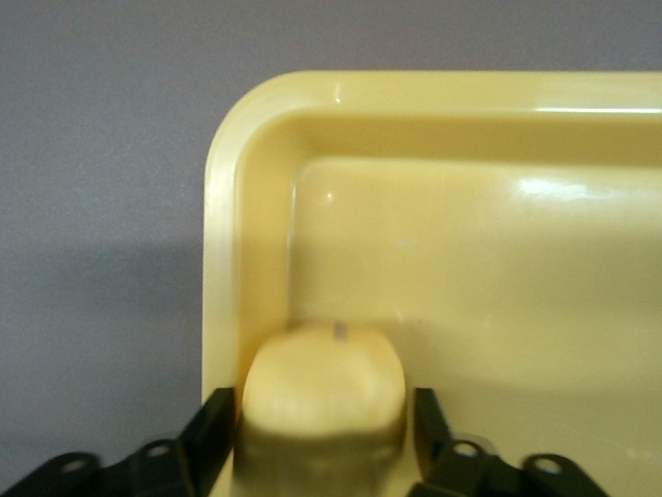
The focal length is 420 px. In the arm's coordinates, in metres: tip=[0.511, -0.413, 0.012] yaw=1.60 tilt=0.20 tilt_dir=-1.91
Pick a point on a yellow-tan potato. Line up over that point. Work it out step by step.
Yellow-tan potato: at (323, 376)
Going straight down, the gripper lands at: (324, 425)
Offset right in the picture ≈ 0.005 m
Offset up in the picture ≈ 0.025 m
Picture right, in the arm's axes = (cos(yaw), sin(yaw)) = (cos(1.60), sin(1.60)) = (-0.029, 1.000)
Picture up, in the arm's axes = (-sin(yaw), cos(yaw)) = (-1.000, -0.029)
Move = offset right × picture right + offset up × picture up = 0.005 × (-0.029, 1.000) + 0.025 × (-1.000, -0.029) = (-0.025, 0.004) m
Goal = tip + move = (0.511, -0.413) + (-0.025, 0.004) = (0.486, -0.409) m
Length of the move = √((-0.025)² + 0.004²) = 0.025 m
Already lined up (within 0.02 m)? 0.025 ≥ 0.02, so no
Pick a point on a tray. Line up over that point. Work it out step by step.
Tray: at (488, 238)
Going straight down, the gripper lands at: (324, 425)
Offset right in the picture ≈ 0.064 m
Offset up in the picture ≈ 0.072 m
Picture right, in the arm's axes = (cos(yaw), sin(yaw)) = (cos(1.60), sin(1.60)) = (-0.029, 1.000)
Picture up, in the arm's axes = (-sin(yaw), cos(yaw)) = (-1.000, -0.029)
Move = offset right × picture right + offset up × picture up = 0.064 × (-0.029, 1.000) + 0.072 × (-1.000, -0.029) = (-0.074, 0.062) m
Goal = tip + move = (0.511, -0.413) + (-0.074, 0.062) = (0.437, -0.351) m
Length of the move = √((-0.074)² + 0.062²) = 0.097 m
Already lined up (within 0.02 m)? 0.097 ≥ 0.02, so no
